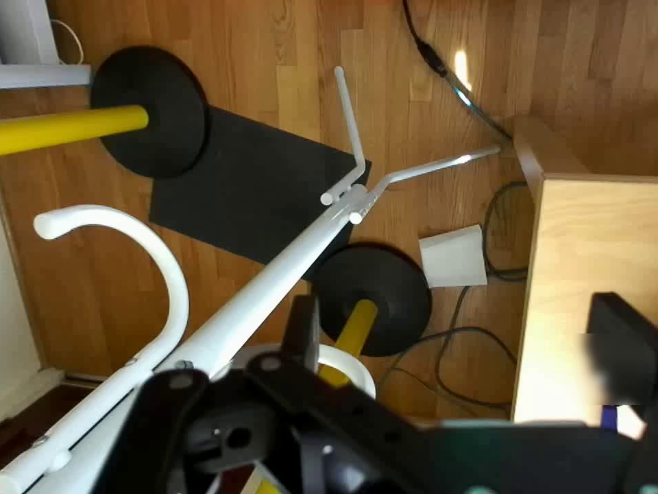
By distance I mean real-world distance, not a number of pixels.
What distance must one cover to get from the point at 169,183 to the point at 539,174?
3.690 ft

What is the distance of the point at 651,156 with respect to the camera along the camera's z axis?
1078mm

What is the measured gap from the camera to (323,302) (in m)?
1.455

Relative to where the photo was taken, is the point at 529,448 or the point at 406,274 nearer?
the point at 529,448

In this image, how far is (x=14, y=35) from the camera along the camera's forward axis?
1230mm

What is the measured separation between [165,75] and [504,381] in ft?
4.015

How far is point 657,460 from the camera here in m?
0.073

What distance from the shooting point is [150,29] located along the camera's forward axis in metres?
1.317

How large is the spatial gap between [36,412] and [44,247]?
0.556 meters

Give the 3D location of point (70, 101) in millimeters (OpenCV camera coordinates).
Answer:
(-700, -397, 1422)

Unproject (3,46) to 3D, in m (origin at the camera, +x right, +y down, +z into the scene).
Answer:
(-0.767, -0.473, 1.246)

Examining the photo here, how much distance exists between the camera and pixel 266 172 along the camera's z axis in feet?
4.432

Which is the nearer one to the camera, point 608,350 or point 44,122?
point 608,350

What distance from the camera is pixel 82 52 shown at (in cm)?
137.8

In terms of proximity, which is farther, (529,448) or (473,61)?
(473,61)

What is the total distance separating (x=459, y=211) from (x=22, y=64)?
1.117m

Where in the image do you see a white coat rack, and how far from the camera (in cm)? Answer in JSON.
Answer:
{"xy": [241, 309], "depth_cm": 47.3}

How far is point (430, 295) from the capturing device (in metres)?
1.356
